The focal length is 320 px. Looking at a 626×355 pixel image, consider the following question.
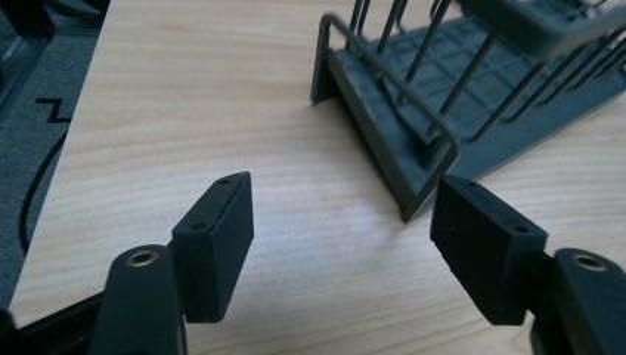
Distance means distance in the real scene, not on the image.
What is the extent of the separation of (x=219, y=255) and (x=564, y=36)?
0.101 meters

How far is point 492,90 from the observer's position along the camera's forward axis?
0.648ft

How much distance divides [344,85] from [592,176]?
6.72 inches

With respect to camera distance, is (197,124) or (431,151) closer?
(431,151)

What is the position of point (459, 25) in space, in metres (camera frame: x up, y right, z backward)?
(0.106, 0.104, -0.223)

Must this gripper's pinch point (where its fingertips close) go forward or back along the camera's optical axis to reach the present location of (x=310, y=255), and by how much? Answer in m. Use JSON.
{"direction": "forward", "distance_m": 0.036}

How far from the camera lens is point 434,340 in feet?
0.445

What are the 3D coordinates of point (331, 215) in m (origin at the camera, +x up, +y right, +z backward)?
(-0.019, 0.010, -0.162)

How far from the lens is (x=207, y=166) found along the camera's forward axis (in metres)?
0.167

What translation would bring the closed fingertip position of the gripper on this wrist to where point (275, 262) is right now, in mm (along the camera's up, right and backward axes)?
(-32, -27, -33)

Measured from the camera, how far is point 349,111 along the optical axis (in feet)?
0.664

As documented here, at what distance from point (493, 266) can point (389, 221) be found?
0.091 m

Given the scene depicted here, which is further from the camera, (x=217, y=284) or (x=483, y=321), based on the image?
(x=483, y=321)

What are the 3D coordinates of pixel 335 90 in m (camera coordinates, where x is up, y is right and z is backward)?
(0.054, 0.015, -0.203)

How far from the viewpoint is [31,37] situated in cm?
108.0

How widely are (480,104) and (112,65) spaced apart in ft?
0.734

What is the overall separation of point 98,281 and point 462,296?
16.0 centimetres

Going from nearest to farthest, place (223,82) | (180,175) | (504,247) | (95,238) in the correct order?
(504,247) < (95,238) < (180,175) < (223,82)

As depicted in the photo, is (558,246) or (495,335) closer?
(495,335)

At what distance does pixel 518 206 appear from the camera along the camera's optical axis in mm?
180

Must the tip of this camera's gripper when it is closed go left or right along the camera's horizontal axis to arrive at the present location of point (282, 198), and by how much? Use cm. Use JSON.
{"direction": "left", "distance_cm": 2.5}

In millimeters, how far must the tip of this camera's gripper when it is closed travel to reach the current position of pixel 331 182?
60

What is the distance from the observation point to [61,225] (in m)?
0.140

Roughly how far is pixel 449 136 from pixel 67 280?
162mm

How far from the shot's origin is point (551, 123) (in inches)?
7.81

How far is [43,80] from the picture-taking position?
100.4cm

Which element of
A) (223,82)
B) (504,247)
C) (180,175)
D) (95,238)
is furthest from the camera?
(223,82)
